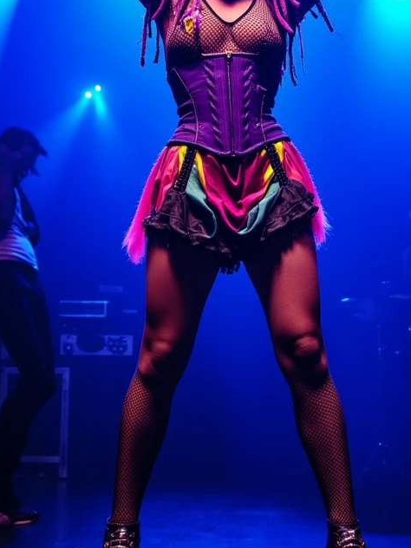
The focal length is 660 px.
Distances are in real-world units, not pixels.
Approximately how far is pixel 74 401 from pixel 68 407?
0.78ft

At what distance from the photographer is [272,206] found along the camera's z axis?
172cm

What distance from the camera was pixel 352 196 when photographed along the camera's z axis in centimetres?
733

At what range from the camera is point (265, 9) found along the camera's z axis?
185cm

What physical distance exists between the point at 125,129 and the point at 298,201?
20.4 ft

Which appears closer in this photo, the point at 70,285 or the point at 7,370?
the point at 7,370

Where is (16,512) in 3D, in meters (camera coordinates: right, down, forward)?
(-0.90, 1.13, 3.30)

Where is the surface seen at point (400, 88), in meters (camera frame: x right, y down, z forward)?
(2.12, -2.01, 7.00)

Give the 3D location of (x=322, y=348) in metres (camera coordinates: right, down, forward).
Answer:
(0.31, 0.19, 1.73)

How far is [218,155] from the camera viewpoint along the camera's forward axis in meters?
1.73

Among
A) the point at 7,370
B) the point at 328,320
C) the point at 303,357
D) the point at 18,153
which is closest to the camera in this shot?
the point at 303,357

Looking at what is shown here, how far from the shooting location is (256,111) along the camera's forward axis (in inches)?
70.5

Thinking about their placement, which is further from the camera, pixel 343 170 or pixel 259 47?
pixel 343 170

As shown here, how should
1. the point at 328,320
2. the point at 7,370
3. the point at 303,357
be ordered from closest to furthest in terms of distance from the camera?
1. the point at 303,357
2. the point at 7,370
3. the point at 328,320

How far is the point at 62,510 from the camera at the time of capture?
3.64 m

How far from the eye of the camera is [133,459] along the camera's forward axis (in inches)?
67.3

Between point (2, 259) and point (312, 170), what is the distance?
15.2 ft

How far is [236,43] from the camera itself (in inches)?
70.7

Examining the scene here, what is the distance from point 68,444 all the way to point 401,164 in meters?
4.43

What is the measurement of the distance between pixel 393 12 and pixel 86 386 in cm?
475

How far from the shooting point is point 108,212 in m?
7.51

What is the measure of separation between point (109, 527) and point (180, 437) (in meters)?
4.53

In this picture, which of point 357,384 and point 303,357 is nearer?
point 303,357
